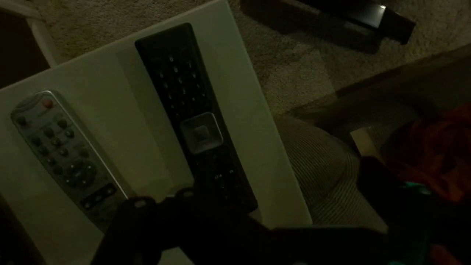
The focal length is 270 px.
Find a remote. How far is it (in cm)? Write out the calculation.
Position in the image: (57, 139)
Edges: (50, 175), (92, 144)
Size in pixels = √((92 - 50)² + (175 - 144)²) = 52 px
True size ≈ 4.7 cm
Depth = focal length · true size / size in pixels = 270 · 4.7 / 52 = 24.4 cm
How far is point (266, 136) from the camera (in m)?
0.274
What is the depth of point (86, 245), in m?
0.284
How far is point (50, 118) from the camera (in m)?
0.238
